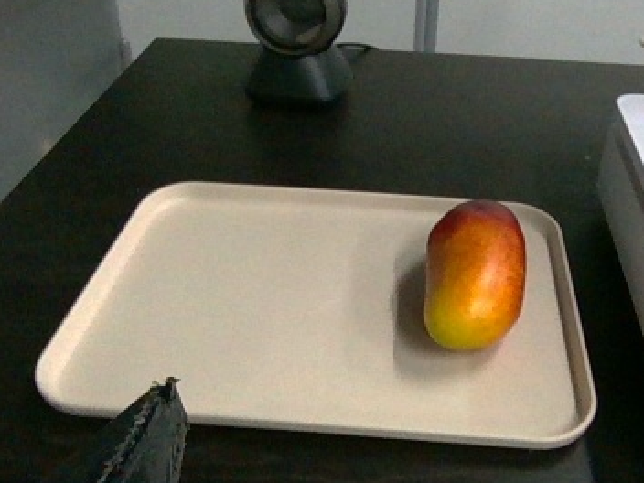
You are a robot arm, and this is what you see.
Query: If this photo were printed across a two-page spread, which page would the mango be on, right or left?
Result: right
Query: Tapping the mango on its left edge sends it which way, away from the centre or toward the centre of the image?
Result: away from the centre
